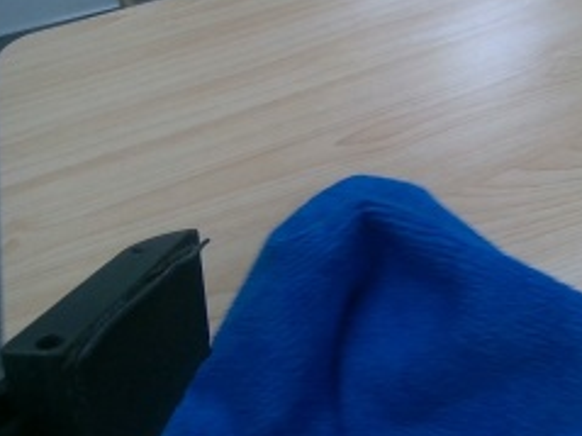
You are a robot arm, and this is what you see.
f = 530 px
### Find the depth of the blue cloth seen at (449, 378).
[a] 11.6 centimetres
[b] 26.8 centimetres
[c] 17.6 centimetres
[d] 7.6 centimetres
[c] 17.6 centimetres

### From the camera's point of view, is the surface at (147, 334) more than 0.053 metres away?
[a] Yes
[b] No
[a] Yes

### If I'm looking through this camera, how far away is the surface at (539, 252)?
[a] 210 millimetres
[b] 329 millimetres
[a] 210 millimetres

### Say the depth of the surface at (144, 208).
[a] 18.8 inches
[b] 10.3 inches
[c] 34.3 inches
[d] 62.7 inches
[b] 10.3 inches

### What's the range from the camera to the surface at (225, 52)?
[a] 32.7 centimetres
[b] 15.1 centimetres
[a] 32.7 centimetres

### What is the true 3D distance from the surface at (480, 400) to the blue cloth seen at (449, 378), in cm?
1.3 centimetres

